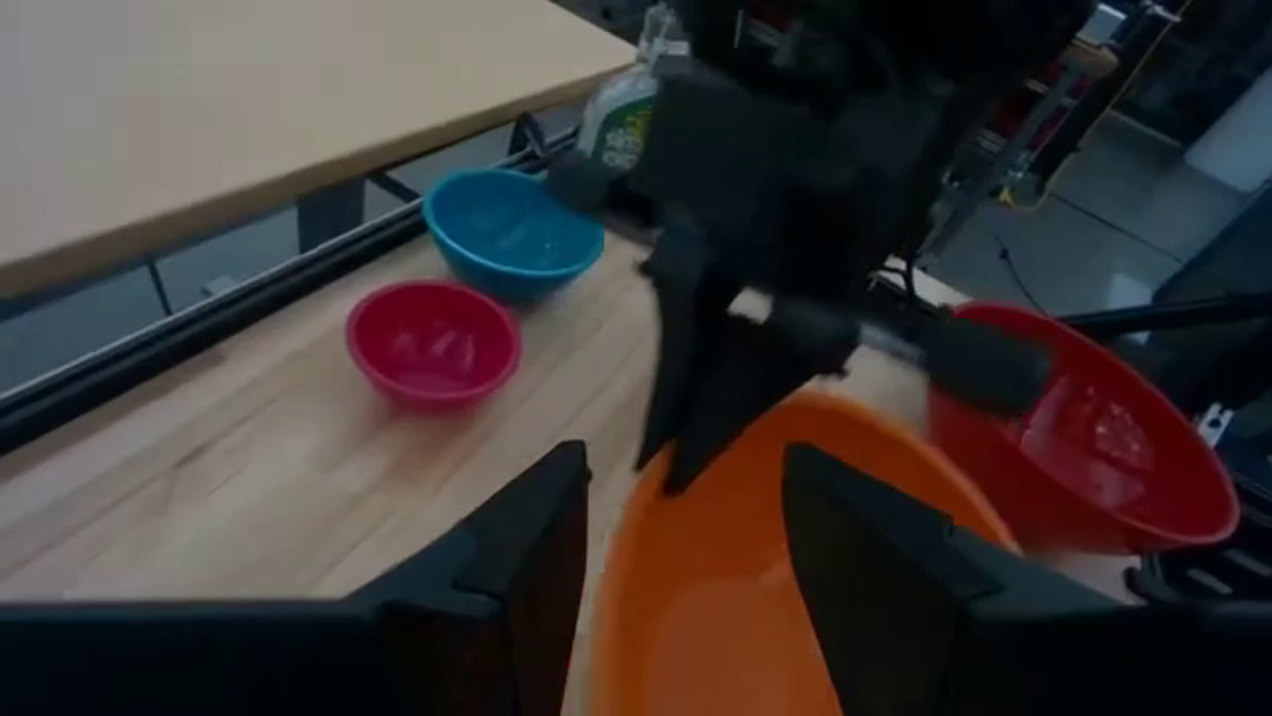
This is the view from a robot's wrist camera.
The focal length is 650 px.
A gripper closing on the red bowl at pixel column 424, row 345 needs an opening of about 115 mm.
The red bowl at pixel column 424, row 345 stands 56 mm high.
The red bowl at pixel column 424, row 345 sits 487 mm from the camera.
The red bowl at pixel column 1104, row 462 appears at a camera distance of 588 mm.
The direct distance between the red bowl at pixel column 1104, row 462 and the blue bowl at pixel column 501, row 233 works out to 598 mm.
